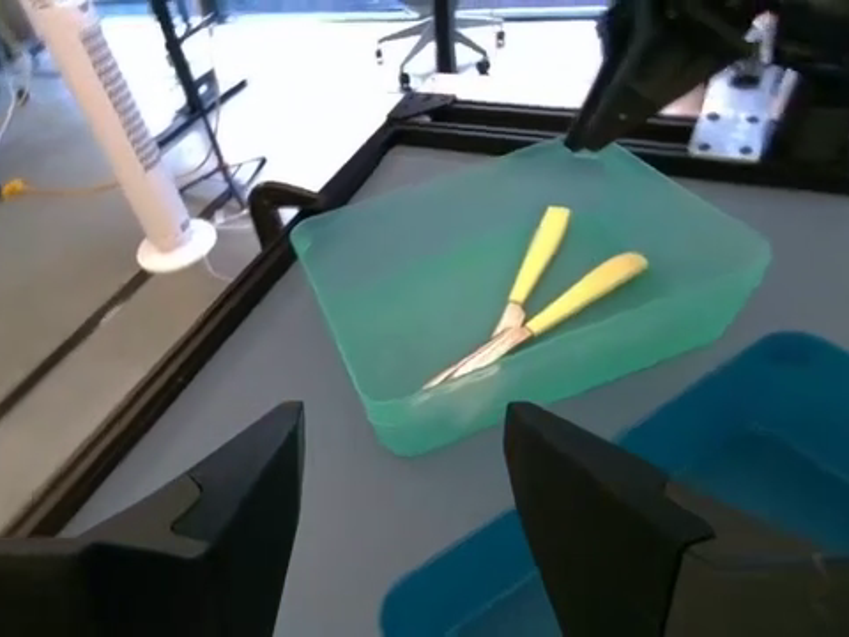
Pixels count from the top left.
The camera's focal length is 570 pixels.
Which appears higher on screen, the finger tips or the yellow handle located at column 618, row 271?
the yellow handle located at column 618, row 271
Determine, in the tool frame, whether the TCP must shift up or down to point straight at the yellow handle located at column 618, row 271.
down
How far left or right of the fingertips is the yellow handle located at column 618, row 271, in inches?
6.7 inches right
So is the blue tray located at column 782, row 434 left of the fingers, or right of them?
right
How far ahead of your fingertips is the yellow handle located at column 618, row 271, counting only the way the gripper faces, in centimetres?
28.1 centimetres
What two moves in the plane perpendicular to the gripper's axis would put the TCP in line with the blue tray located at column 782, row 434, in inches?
8.7 inches right; 4.1 inches down
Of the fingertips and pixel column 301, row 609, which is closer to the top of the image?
the fingertips
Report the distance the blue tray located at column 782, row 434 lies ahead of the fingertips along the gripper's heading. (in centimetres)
16.9 centimetres
